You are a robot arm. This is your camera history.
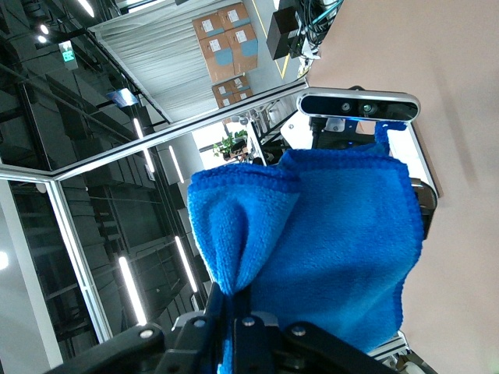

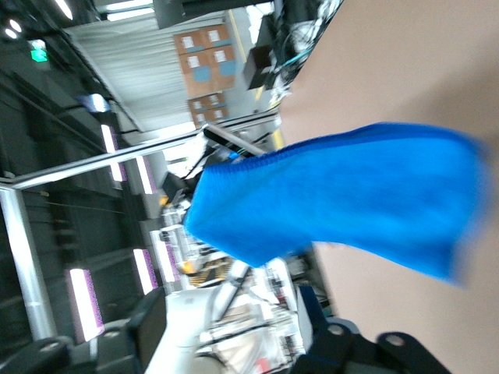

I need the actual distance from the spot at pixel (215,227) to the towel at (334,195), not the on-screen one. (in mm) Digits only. 97
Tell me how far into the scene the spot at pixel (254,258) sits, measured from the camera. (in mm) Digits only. 250
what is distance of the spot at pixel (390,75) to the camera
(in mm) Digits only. 571
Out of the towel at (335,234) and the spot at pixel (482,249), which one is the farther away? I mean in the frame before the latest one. spot at pixel (482,249)
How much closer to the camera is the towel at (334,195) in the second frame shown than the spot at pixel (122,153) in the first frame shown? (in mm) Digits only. 899
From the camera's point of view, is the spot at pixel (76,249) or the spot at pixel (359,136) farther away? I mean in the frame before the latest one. spot at pixel (76,249)
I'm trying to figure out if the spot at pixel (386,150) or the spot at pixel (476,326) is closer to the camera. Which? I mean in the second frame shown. spot at pixel (386,150)
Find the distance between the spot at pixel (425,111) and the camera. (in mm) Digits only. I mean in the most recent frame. 511
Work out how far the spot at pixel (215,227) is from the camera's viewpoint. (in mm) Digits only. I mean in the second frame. 244
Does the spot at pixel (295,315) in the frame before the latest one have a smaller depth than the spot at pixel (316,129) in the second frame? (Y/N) Y
